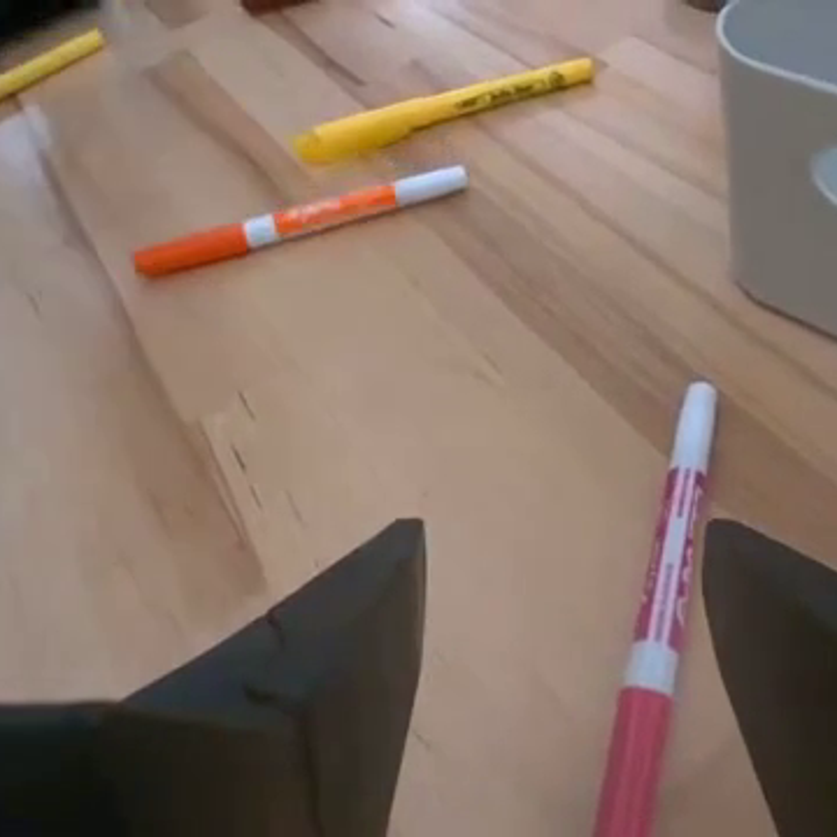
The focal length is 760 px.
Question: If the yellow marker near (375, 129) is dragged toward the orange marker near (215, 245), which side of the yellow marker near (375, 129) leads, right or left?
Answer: left

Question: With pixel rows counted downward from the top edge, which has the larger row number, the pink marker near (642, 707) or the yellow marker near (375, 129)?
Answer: the pink marker

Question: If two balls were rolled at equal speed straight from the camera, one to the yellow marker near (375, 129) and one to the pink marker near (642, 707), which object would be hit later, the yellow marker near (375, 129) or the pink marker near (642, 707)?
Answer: the yellow marker

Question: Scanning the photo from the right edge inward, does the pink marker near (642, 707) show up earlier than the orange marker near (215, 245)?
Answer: yes

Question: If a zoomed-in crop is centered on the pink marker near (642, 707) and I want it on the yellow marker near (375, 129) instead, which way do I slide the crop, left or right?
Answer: left

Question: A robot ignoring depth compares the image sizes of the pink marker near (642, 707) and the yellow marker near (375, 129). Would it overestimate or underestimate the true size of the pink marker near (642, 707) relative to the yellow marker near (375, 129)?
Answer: overestimate

